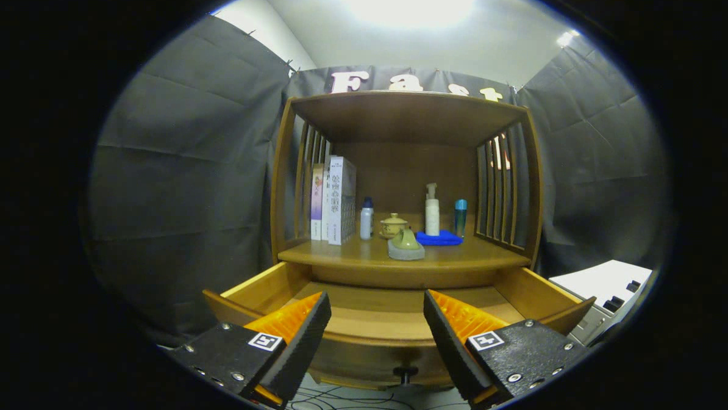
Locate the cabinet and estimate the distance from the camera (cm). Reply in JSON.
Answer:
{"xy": [404, 183], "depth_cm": 67.2}

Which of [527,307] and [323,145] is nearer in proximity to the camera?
[527,307]

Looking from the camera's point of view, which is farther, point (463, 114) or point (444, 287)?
point (444, 287)

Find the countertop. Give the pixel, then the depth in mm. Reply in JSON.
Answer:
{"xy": [346, 256], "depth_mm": 397}

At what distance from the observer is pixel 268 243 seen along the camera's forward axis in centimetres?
94.3

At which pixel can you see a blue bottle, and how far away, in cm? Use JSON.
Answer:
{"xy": [461, 216], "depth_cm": 54.5}

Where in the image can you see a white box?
(602,290)

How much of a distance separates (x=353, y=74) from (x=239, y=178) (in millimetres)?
1224

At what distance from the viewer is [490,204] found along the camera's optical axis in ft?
1.694

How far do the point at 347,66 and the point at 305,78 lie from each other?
369 mm

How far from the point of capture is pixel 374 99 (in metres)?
0.361

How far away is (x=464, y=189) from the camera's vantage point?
0.641m

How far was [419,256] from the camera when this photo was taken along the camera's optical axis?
1.219 ft

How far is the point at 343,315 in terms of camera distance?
325 mm

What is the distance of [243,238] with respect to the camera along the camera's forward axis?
83.0 centimetres

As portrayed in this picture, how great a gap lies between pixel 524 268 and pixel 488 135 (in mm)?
434

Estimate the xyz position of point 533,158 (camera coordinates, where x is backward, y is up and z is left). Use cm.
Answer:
(-28.6, 11.2, -34.2)

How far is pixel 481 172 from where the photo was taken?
1.954ft

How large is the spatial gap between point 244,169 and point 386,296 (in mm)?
916

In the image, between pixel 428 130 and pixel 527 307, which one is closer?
pixel 527 307

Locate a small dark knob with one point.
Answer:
[405, 372]

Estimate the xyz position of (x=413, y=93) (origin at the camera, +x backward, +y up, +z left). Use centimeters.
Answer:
(-32.7, 25.4, -9.2)

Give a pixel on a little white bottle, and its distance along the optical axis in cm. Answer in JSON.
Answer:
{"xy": [366, 218], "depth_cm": 55.4}
